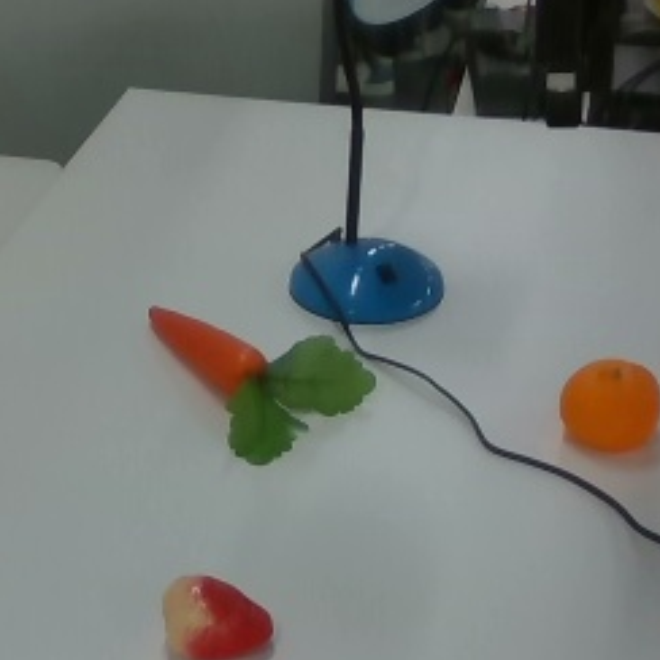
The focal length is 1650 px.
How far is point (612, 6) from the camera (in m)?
1.074
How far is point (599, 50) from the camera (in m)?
1.104
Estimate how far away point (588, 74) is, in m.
1.114
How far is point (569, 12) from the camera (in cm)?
99.0
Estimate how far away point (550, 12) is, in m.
0.995
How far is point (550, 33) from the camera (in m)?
1.025
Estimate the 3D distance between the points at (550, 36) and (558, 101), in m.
0.040
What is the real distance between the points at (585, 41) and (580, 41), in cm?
0.4
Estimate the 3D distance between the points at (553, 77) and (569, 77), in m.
0.010
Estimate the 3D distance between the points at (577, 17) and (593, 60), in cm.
12.7
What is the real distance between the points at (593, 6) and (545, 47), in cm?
4.4
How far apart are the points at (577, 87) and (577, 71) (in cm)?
1.0
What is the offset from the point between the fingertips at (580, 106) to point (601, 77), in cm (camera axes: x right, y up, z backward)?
2.2, 2.7, -2.8
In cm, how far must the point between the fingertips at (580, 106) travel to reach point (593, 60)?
4.8
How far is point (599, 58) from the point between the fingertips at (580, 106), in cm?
4.9
